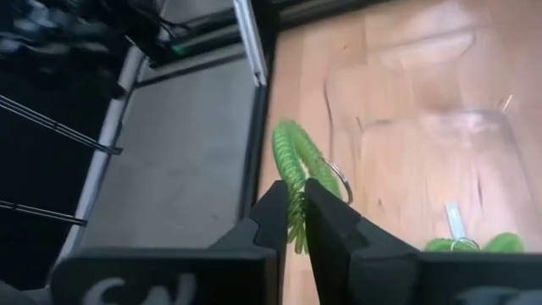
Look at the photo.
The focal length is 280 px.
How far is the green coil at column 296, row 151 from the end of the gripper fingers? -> About 0.030 meters
